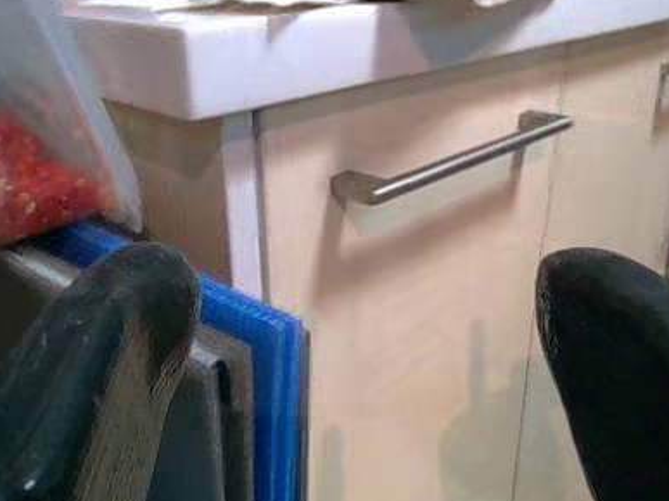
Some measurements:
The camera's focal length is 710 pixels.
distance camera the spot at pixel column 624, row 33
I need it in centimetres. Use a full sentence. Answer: The distance between the lens and the spot at pixel column 624, row 33 is 58 cm.
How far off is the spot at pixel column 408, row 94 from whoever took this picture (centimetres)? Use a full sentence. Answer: In camera coordinates, the spot at pixel column 408, row 94 has a depth of 40 cm.
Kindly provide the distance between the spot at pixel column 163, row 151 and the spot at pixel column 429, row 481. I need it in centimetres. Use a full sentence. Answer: The straight-line distance between the spot at pixel column 163, row 151 and the spot at pixel column 429, row 481 is 37 cm.
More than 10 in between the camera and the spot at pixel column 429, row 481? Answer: yes
